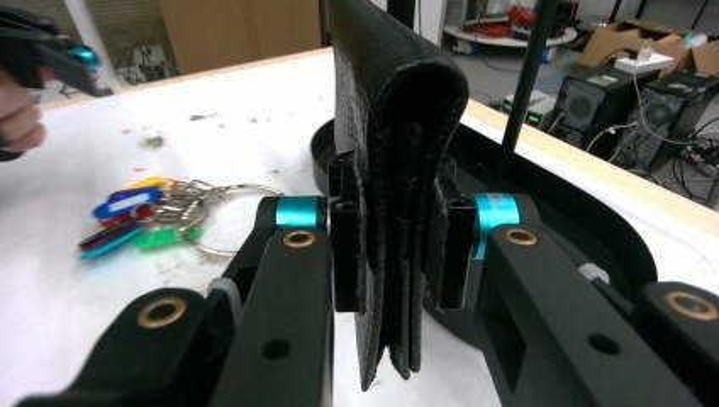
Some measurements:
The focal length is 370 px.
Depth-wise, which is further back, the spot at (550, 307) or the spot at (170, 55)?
The spot at (170, 55).

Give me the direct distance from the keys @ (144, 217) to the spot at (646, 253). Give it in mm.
355 millimetres.

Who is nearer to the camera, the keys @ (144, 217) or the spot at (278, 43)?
The keys @ (144, 217).

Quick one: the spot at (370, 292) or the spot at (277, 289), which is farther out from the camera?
The spot at (370, 292).

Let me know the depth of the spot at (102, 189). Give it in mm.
337 millimetres.

